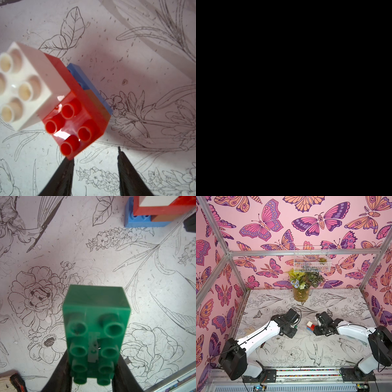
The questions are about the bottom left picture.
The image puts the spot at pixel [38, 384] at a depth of 22.4 centimetres.
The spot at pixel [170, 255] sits 18.7 centimetres from the camera.
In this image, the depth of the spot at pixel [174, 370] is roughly 22.3 centimetres.
